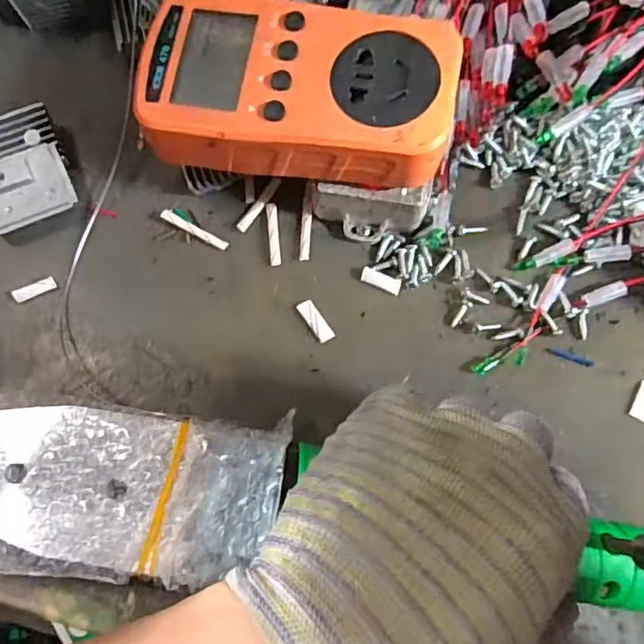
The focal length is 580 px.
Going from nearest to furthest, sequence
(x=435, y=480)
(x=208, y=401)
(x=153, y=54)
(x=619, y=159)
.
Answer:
(x=435, y=480), (x=153, y=54), (x=208, y=401), (x=619, y=159)

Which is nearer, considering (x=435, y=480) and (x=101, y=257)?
(x=435, y=480)

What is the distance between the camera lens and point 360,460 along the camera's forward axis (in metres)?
0.188

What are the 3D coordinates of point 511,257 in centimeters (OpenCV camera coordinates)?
(9.1, -3.1, 29.0)

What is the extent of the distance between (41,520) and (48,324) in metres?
0.100

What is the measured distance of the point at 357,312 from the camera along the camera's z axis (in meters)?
0.281

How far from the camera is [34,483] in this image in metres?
0.215

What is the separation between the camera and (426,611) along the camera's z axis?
0.159 m

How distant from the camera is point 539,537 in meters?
0.171

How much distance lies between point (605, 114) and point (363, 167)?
0.439 ft

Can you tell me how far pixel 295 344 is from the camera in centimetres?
27.6

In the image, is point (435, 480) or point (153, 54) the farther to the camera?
point (153, 54)

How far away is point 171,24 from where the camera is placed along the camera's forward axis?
0.245 meters

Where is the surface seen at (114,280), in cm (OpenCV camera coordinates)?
(-10.4, -2.0, 28.3)

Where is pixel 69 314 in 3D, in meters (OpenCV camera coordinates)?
(-0.125, -0.003, 0.276)

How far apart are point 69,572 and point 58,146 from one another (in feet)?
0.658

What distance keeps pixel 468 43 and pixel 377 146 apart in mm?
90

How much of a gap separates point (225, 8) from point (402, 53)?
0.076 meters

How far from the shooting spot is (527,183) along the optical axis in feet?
0.977

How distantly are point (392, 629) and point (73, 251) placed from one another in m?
0.229

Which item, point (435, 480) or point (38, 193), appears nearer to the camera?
point (435, 480)

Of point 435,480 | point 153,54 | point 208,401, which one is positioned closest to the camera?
point 435,480

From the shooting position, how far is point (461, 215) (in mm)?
296
